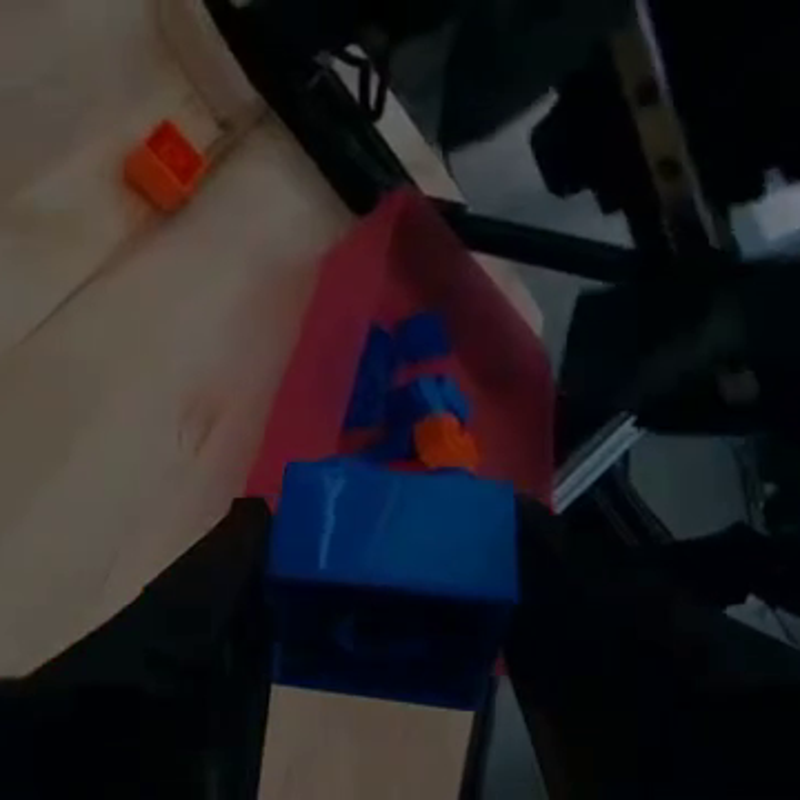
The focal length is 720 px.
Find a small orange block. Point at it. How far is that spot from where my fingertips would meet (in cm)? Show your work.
Where the fingertips would meet: at (389, 532), depth: about 11.0 cm
Small orange block: at (167, 165), depth: about 36.5 cm
Forward = object depth - fingertip depth = 36.5 - 11.0 = 25.5 cm
Right of the fingertips: about -8.9 cm
Down from the fingertips: about -14.2 cm
Straight-line distance = sqrt(forward^2 + right^2 + down^2) = sqrt(25.5^2 + (-8.9)^2 + (-14.2)^2) = 30.5 cm
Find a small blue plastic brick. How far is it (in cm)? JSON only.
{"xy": [385, 356], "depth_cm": 45.4}
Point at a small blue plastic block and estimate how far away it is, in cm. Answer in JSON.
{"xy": [394, 587], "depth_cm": 8.8}
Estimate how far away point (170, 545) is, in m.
0.317
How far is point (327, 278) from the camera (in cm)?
45.1
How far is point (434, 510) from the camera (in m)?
0.094
